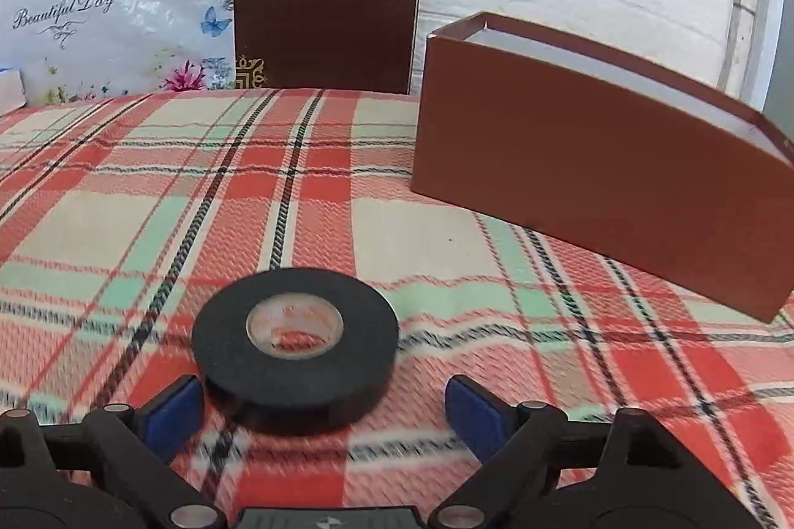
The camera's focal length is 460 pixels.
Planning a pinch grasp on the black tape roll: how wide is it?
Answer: Approximately 70 millimeters.
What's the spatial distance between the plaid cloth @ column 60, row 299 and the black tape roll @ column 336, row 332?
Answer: Somewhere around 137 millimeters.
